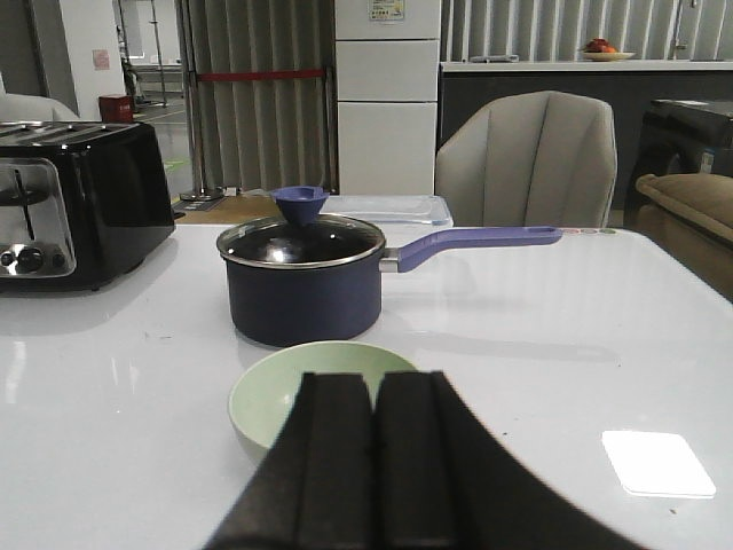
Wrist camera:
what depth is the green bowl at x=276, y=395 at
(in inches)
16.6
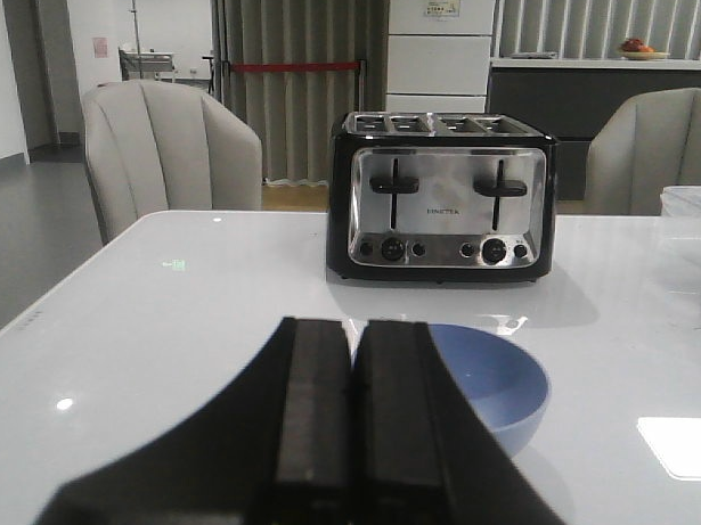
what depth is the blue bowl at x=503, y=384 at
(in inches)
16.7
